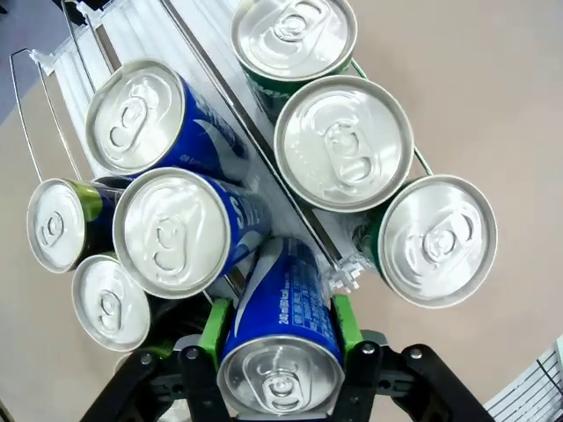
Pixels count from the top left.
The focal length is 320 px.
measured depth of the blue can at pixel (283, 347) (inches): 3.9
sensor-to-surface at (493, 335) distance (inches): 9.7
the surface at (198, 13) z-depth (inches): 9.9
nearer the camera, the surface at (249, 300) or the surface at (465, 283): surface at (465, 283)
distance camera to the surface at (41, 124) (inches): 10.9
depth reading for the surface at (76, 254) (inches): 5.5
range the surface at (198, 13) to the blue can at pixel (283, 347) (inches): 11.5
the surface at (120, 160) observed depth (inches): 4.7
